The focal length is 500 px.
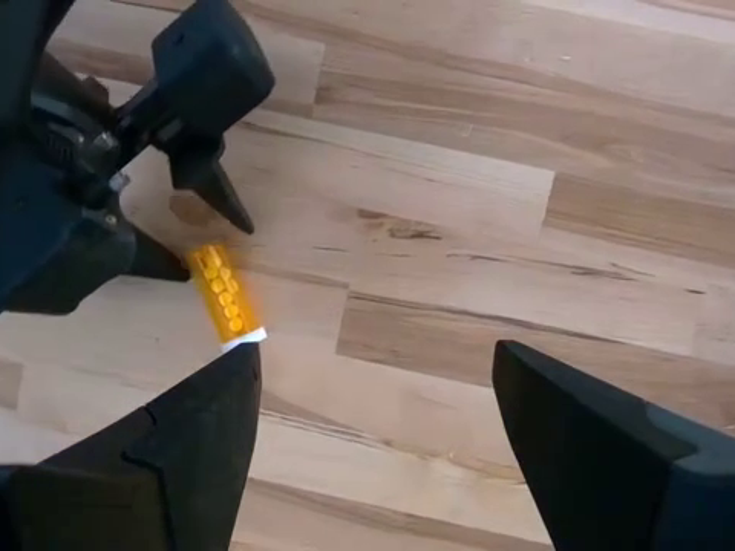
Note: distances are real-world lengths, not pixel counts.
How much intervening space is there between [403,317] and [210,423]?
0.227 meters

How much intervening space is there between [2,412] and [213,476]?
308 mm

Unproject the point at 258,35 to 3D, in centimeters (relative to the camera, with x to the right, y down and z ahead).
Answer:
(-6.3, -13.8, 28.2)

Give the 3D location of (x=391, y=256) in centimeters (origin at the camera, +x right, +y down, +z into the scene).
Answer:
(1.4, -1.1, 29.3)

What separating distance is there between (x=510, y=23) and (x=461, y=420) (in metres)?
0.231

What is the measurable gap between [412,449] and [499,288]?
110 mm

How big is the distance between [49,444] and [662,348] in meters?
0.378

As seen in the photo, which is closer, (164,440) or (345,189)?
(164,440)

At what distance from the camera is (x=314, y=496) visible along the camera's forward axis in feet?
0.992

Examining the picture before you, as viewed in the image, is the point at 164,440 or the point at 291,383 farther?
the point at 291,383

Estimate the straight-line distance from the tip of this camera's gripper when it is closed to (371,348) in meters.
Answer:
0.189

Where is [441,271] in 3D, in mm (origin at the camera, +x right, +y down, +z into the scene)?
(43, -2, 294)

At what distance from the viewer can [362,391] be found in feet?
0.979

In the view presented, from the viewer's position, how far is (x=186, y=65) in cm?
18.3

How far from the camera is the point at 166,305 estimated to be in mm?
292

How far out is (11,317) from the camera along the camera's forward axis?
29.1 centimetres

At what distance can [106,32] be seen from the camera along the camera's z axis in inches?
11.02

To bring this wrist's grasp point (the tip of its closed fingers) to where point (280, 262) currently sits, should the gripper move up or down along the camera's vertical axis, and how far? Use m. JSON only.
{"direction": "up", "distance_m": 0.027}

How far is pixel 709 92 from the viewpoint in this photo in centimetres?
29.0

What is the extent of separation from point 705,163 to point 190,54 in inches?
11.10

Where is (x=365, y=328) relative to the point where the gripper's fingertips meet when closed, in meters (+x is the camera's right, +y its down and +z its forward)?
(-0.005, 0.012, 0.186)

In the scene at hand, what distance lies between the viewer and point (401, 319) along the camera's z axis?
0.296 metres

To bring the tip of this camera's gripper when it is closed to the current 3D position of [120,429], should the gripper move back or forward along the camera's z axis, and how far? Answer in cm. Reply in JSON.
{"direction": "back", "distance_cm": 4.4}

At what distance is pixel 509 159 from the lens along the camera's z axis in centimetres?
29.0

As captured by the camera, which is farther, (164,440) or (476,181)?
(476,181)
